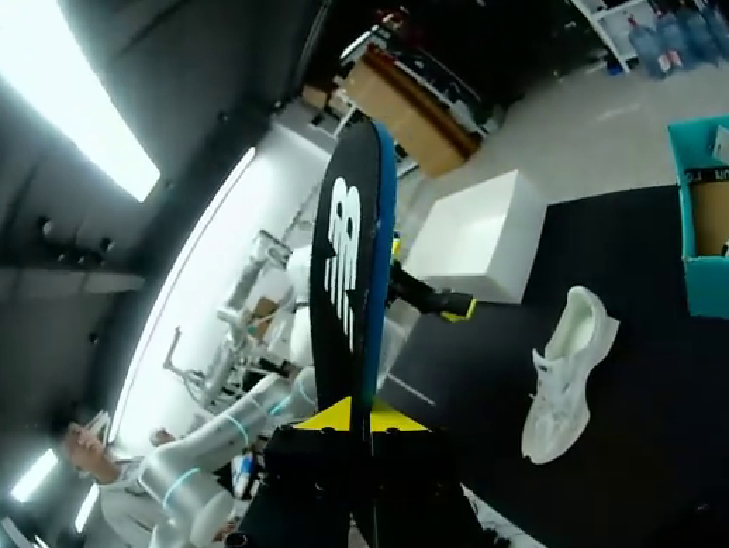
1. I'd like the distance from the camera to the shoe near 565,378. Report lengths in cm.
33 cm
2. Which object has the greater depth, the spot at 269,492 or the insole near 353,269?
the insole near 353,269
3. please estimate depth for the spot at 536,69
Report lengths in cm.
277 cm
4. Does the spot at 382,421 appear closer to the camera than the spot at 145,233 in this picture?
yes
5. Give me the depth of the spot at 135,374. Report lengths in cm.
383 cm
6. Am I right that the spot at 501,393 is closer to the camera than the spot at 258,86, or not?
yes
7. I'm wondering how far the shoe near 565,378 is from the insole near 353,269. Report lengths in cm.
39 cm
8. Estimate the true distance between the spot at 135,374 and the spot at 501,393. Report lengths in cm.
556 cm
